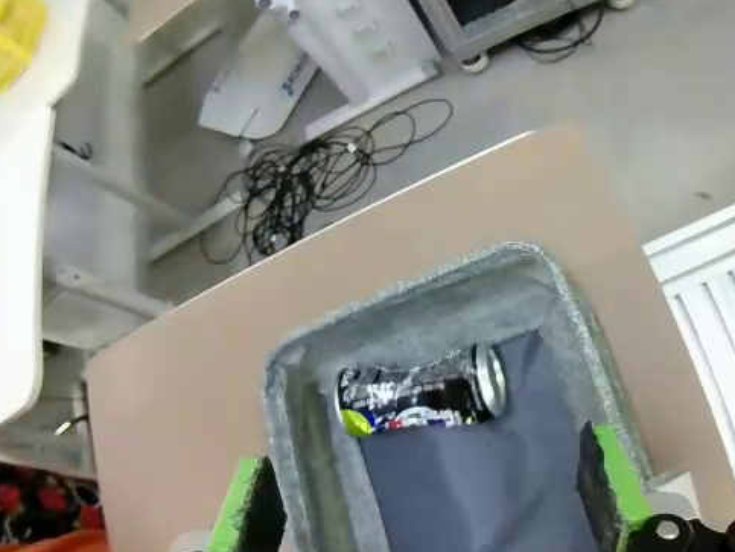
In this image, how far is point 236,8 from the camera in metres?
2.277

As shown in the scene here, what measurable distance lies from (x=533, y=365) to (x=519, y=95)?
124.1cm

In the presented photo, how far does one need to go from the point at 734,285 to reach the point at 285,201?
4.812ft

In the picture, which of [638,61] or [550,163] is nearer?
[550,163]

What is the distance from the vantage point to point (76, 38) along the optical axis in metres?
1.169

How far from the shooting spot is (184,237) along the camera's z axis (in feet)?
6.302

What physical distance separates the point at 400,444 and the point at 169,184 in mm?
1916

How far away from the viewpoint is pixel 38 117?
93.6 centimetres

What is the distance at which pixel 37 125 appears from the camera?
3.047ft

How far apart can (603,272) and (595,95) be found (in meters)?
1.145

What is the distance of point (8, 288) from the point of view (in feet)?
2.583

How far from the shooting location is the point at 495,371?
0.376 metres

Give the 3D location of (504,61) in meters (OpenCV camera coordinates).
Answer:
(0.390, -0.629, 1.496)

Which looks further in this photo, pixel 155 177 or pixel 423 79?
pixel 155 177

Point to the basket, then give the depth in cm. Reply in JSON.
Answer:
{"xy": [292, 394], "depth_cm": 40.4}

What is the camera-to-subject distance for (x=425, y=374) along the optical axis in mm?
395

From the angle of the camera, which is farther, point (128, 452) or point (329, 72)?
point (329, 72)

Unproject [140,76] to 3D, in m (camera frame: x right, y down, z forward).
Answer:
(-1.104, -0.974, 2.420)
